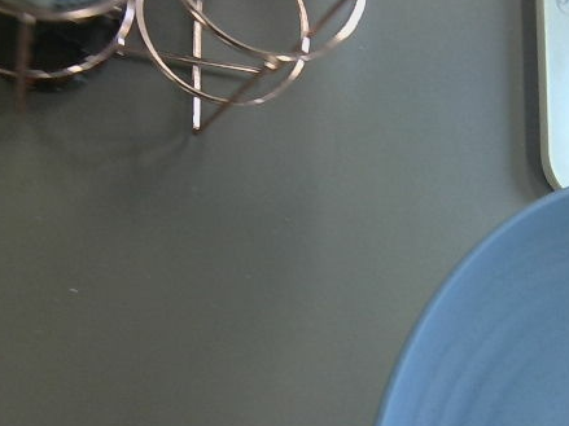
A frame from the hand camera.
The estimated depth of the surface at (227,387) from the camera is 12.6 inches.
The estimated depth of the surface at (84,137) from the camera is 12.3 inches.
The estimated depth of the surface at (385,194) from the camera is 14.9 inches.
